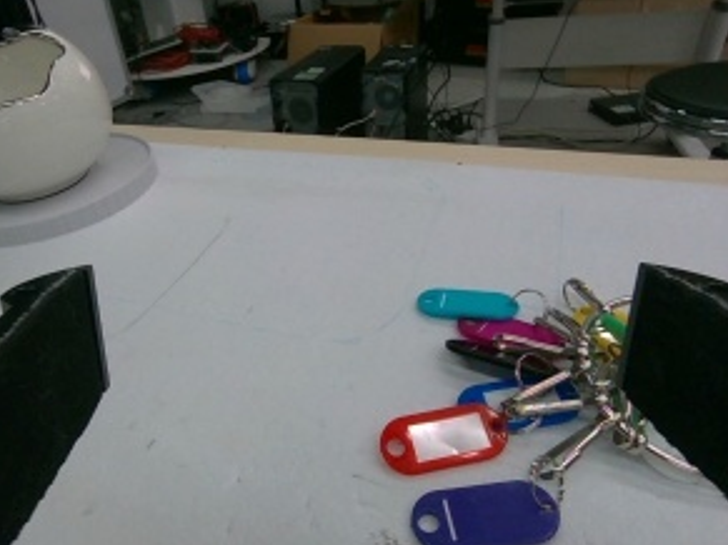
depth of point x=156, y=93
A rough figure will do. Spell it out.
Answer:
two hundred sixty-nine centimetres
Depth-wise, which is further back, point x=531, y=306 or point x=394, y=26?
Answer:
point x=394, y=26
Which one is deeper in the image, point x=263, y=288 or point x=456, y=196?
Answer:
point x=456, y=196
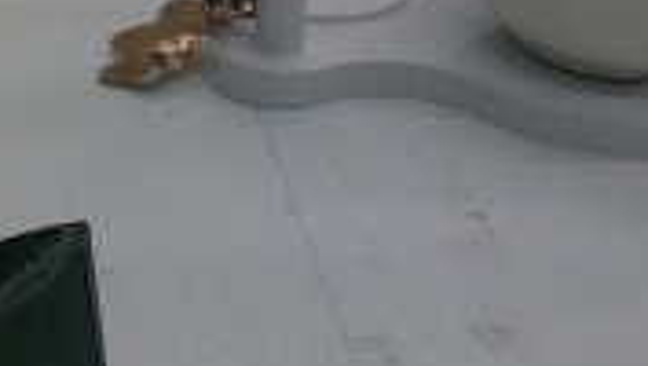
depth of point x=75, y=162
A rough figure will do. Spell it out.
Answer:
twenty-seven centimetres
Depth-wise, which is further back, point x=250, y=228 or point x=56, y=272?
Answer:
point x=250, y=228
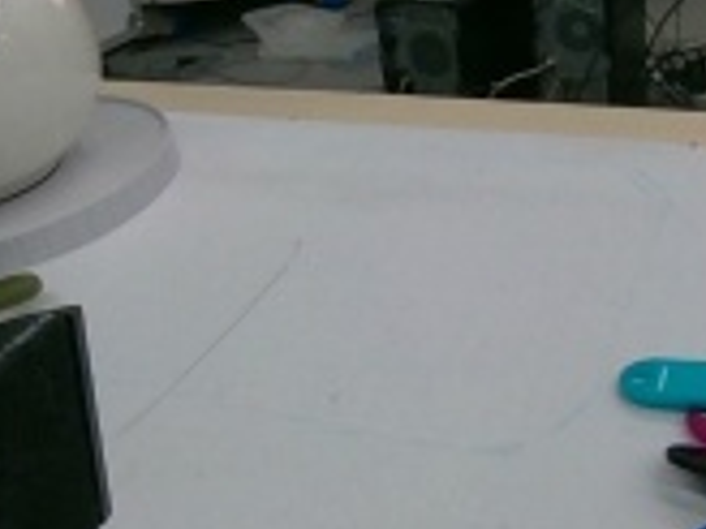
depth of point x=484, y=88
A rough figure will do. Spell it out.
Answer:
one hundred seventy-two centimetres
Depth-wise, which is further back, point x=226, y=230 or point x=299, y=380?
Answer:
point x=226, y=230
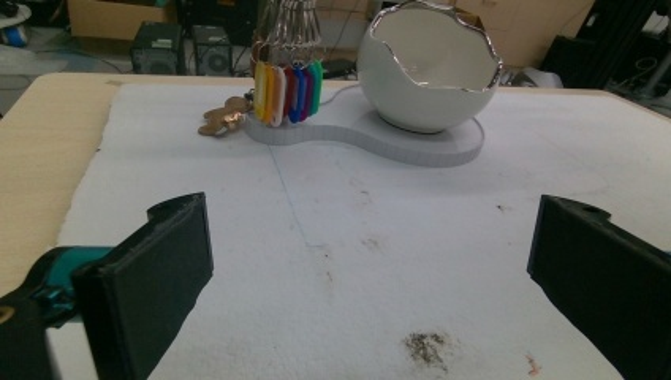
depth of point x=508, y=342
A rough figure will do. Spell it out.
Answer:
eighteen centimetres
Depth-wise, which is further back, point x=217, y=201 or point x=527, y=192?
Answer:
point x=527, y=192
